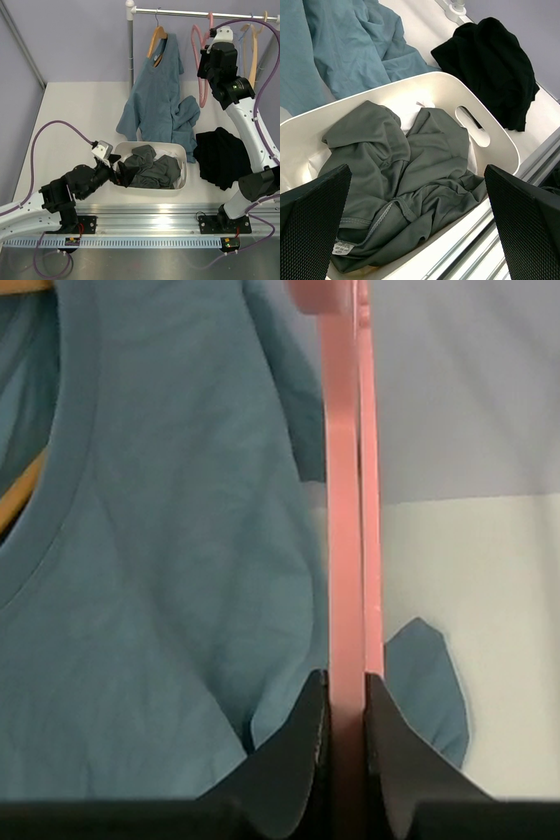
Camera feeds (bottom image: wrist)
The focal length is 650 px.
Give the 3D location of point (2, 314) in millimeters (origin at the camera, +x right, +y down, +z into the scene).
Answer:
(-108, -96, 272)

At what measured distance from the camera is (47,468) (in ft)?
0.97

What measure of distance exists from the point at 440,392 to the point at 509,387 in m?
0.05

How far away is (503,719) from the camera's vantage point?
0.51m

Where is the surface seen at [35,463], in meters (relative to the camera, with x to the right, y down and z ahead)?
(-0.107, -0.042, 0.301)

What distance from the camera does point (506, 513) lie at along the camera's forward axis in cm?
60.6

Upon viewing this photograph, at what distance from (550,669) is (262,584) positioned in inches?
10.41

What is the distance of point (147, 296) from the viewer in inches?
12.84

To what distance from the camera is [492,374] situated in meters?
0.48

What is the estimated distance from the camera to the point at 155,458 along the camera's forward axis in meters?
0.36

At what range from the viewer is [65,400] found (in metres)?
0.29

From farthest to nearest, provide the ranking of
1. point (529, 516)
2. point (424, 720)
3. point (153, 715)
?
point (529, 516) → point (424, 720) → point (153, 715)

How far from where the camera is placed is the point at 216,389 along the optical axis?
0.38m

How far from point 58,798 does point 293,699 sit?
172mm

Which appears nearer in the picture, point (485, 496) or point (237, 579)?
point (237, 579)

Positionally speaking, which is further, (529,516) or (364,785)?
(529,516)

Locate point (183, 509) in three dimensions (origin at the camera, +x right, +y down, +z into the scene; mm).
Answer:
(-55, -29, 386)

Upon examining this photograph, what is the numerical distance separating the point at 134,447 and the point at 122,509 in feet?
0.11

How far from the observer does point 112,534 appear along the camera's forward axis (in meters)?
0.34

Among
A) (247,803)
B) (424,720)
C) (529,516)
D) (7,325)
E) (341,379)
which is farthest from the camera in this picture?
(529,516)

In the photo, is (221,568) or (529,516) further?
(529,516)

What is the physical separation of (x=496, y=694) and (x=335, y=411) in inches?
18.18

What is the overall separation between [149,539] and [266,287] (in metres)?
0.18
